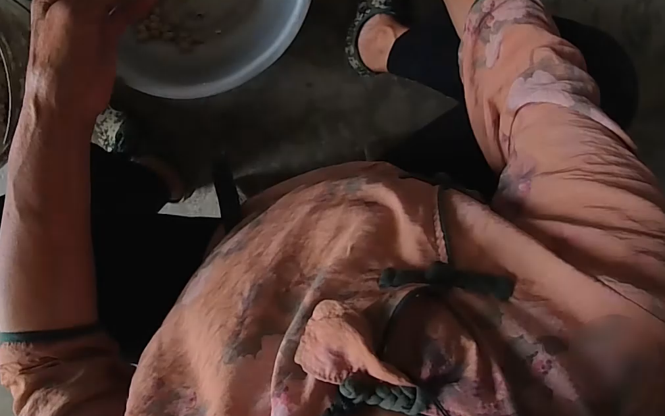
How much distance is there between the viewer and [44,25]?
17.4cm

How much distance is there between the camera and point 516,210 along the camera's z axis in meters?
0.266

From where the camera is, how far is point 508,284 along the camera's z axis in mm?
208

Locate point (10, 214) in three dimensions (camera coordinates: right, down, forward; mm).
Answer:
(-211, 13, 206)

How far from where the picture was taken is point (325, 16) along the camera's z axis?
2.098 ft

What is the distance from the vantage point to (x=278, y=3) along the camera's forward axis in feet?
1.778

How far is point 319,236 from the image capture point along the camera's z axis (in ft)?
0.886

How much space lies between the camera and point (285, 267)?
26.0 centimetres

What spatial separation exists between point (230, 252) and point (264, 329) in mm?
76

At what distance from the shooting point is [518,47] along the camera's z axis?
0.961 ft

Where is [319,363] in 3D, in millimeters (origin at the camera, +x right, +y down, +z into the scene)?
(-4, 76, 187)

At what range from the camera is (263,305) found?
24.1cm

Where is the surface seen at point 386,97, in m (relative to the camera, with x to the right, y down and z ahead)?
(0.105, -0.205, 0.741)
